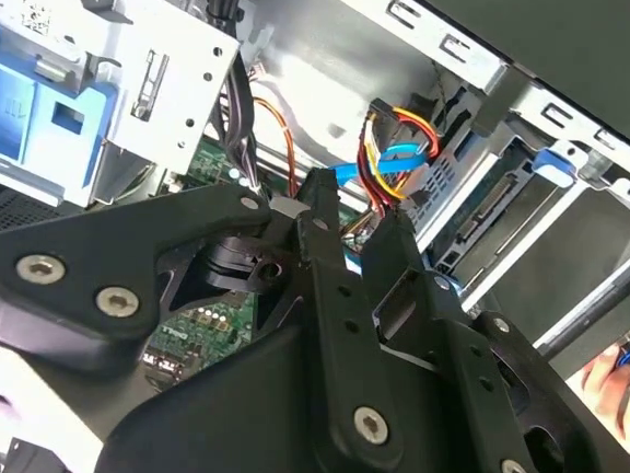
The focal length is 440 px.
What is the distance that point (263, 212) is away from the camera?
109mm

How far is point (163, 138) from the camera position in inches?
6.98

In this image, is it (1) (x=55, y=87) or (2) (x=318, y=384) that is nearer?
(2) (x=318, y=384)

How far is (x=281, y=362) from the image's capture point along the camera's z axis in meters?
0.075

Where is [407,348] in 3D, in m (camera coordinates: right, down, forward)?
(0.023, 0.028, 0.107)

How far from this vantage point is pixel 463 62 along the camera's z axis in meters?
0.149

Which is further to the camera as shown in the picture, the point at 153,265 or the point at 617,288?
the point at 617,288

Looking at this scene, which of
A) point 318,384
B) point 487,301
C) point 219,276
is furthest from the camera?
point 487,301

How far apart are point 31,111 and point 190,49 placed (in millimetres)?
65

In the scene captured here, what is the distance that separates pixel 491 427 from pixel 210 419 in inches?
1.83

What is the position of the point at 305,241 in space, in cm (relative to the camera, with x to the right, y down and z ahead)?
(-0.2, 0.1, 10.7)

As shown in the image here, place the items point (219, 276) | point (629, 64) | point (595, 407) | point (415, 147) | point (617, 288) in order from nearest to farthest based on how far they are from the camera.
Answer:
point (219, 276) → point (629, 64) → point (617, 288) → point (415, 147) → point (595, 407)

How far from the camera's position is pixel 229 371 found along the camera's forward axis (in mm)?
69

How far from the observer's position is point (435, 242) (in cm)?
21.7

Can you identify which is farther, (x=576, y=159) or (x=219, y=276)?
(x=576, y=159)

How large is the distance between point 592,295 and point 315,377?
18.7 cm

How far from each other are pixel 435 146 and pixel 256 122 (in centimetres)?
14.6

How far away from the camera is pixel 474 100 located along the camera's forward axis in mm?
240

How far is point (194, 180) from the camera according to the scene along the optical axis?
346mm

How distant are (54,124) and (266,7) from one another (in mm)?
182

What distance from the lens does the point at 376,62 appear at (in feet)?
1.016

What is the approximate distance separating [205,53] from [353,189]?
0.695 ft

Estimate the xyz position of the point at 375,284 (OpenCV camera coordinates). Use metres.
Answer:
(0.019, 0.015, 0.132)
